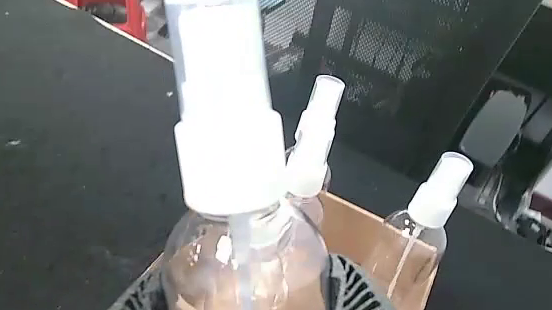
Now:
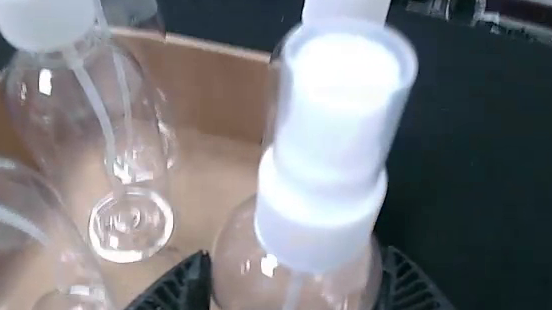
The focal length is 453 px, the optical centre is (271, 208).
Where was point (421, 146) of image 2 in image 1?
[462, 297]
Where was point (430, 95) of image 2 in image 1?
[472, 267]
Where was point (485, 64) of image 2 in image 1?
[513, 257]
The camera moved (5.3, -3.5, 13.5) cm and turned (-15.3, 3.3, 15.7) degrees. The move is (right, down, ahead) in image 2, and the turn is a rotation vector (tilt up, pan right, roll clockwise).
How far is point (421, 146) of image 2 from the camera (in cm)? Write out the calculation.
In image 1: (462, 297)
Lens distortion: small
With the camera's turn undone = (462, 297) rotated by (15.3, -3.3, -15.7) degrees = (432, 126)
Disparity in y = 126 - 146 = -20 px
Pixels from centre = 126 - 208 = -82 px
Depth = (focal length × move down - pixels from centre × move ahead) / disparity = (453 × (-3.5) - (-82) × 13.5) / (-20) = (-1585.5 - (-1107)) / (-20) = -478.5 / (-20) = 23.9 cm
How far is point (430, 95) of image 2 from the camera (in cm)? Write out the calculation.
In image 1: (472, 267)
Lens distortion: small
With the camera's turn undone = (472, 267) rotated by (15.3, -3.3, -15.7) degrees = (437, 94)
Disparity in x = 437 - 430 = 7 px, too small to triangulate
Depth ≈ 26.3 cm
